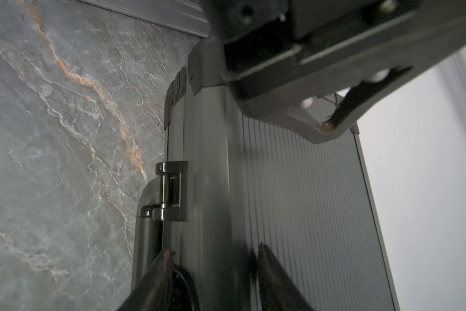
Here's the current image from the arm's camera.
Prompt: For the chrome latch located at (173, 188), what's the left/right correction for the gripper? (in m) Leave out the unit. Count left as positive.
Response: 0.026

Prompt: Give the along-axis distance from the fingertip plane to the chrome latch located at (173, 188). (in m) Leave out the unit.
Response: 0.032

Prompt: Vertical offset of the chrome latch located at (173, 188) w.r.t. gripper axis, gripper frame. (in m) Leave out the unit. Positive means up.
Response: 0.019

